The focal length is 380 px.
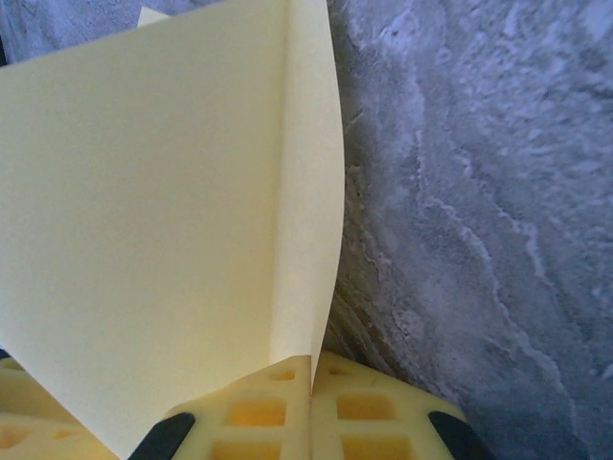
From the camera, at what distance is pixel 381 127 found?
7.0 centimetres

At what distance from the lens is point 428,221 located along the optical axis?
2.62 inches

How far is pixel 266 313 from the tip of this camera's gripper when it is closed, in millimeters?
18

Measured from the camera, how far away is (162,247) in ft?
0.296

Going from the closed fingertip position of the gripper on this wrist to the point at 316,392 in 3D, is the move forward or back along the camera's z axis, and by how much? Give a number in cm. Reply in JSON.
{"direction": "back", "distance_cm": 2.3}

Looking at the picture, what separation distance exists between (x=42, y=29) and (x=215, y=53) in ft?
0.732

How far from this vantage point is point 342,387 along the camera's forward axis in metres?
0.072

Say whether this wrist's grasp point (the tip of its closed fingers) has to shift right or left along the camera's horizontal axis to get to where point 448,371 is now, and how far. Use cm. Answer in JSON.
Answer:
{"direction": "right", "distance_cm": 2.5}

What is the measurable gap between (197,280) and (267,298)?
18 mm

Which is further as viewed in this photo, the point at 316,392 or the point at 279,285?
the point at 279,285

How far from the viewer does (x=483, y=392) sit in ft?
0.215

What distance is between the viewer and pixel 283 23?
79mm

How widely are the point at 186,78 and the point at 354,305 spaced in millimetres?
63

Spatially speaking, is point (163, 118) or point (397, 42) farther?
point (163, 118)

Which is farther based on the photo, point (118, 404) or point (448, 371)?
point (118, 404)

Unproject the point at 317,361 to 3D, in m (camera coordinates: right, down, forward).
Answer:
(0.002, 0.029, 0.084)

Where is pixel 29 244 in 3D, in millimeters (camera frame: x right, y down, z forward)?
(-63, 3, 83)

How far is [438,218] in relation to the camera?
0.065 m

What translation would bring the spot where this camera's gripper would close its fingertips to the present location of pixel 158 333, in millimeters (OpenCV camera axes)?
(-39, -9, 1)

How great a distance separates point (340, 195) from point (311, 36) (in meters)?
0.032

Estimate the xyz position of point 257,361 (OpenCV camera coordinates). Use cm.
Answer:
(-1.4, 3.5, 10.1)

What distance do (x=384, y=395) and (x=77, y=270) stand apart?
2.90 inches

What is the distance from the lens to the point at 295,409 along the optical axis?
0.212 feet

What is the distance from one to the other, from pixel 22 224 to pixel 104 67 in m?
0.039

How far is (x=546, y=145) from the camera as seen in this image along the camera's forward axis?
51 millimetres
